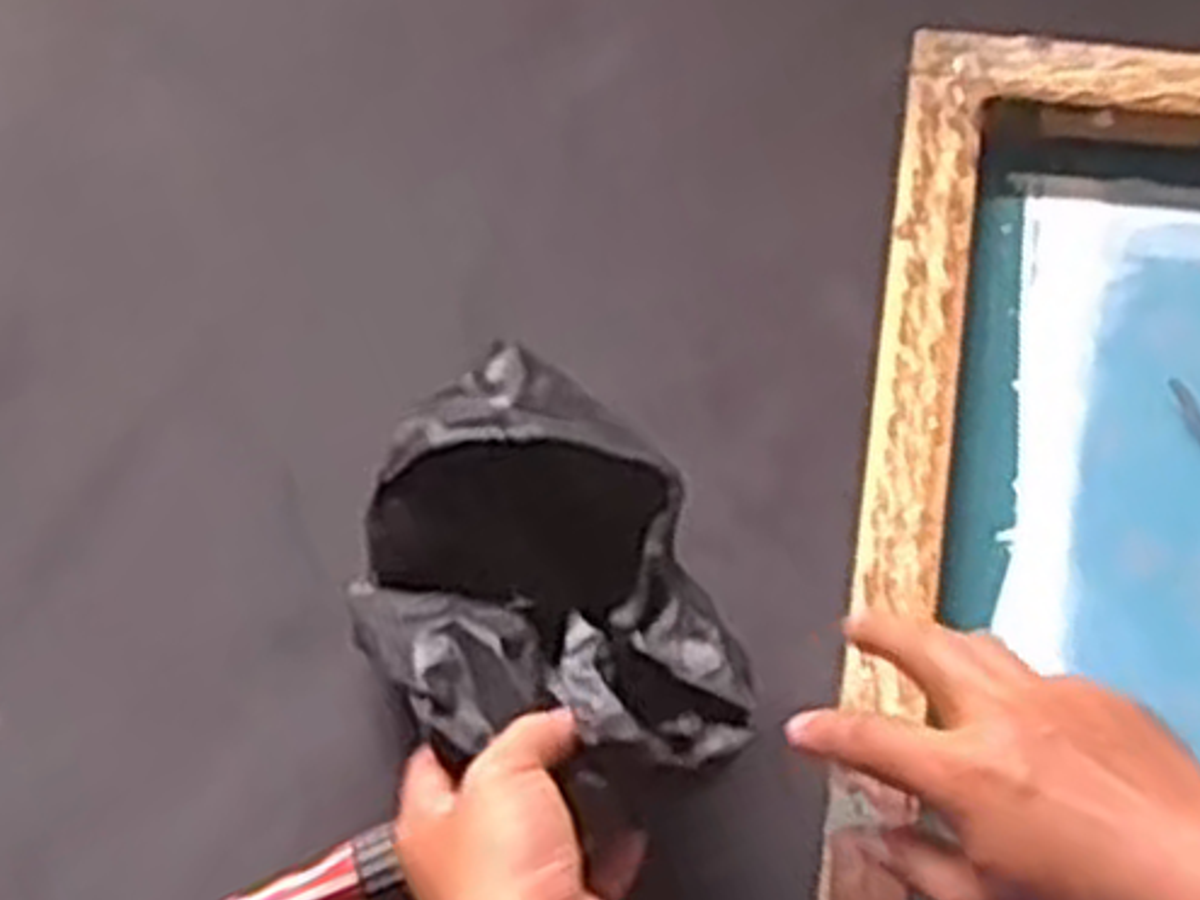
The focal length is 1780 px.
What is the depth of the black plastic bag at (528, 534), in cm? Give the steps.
Edge pixels: (493, 351), (493, 740)
Actual size ~ 14.9 cm
Apparent size = 740 - 351 = 389 px
Distance = focal length * actual size / apparent size = 1780 * 14.9 / 389 = 68.2 cm
